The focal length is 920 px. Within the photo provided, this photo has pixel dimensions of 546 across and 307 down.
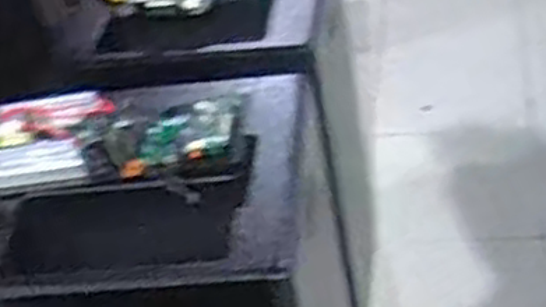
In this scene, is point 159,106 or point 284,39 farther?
point 284,39

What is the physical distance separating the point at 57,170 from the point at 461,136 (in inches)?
52.56

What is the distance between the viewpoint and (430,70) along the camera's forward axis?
2.69 m

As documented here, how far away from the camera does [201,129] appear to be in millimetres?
1149

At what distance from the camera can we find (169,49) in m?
1.47

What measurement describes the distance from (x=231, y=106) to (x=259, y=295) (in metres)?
0.25

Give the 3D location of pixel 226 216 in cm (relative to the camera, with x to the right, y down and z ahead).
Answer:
(-5.4, 7.5, 108.5)

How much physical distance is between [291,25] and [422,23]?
4.379ft

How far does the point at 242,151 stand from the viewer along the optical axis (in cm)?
111.0

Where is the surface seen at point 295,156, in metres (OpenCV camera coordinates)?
(0.030, 0.005, 1.217)

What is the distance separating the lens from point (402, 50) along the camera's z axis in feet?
8.93

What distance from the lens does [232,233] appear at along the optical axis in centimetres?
107.7

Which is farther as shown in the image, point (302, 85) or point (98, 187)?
point (302, 85)

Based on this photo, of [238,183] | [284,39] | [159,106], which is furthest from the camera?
[284,39]

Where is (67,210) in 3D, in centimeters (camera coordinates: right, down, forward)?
(-24.0, 6.7, 109.8)

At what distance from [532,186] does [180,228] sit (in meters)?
1.38

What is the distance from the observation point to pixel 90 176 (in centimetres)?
113.2

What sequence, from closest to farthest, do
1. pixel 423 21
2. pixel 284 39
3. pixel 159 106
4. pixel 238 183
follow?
pixel 238 183 → pixel 159 106 → pixel 284 39 → pixel 423 21

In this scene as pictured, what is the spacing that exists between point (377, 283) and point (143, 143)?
2.580ft

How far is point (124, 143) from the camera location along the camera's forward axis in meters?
1.17

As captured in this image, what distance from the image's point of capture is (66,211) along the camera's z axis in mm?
1098

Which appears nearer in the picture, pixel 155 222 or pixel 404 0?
pixel 155 222

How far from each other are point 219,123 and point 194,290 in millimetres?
211
